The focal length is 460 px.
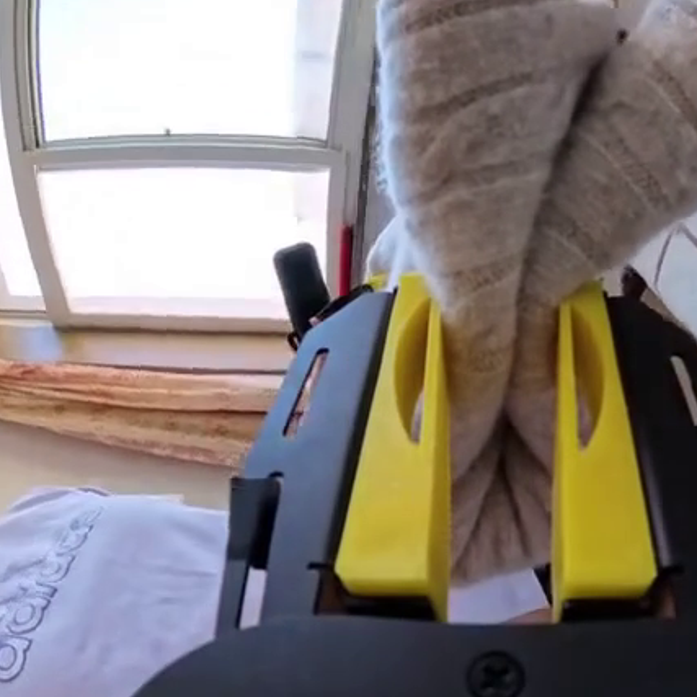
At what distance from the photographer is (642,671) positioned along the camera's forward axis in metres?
0.038

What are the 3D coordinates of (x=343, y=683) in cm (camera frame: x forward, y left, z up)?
(4.8, 0.4, -4.0)

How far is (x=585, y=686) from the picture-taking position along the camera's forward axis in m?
0.039

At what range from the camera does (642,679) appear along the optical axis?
0.037 metres

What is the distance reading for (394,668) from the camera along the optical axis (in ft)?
0.157

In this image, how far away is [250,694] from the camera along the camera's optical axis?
50 millimetres

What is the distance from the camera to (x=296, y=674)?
50 mm

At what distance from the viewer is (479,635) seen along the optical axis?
48 mm

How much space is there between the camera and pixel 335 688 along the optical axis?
0.048 meters

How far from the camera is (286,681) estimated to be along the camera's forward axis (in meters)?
0.050
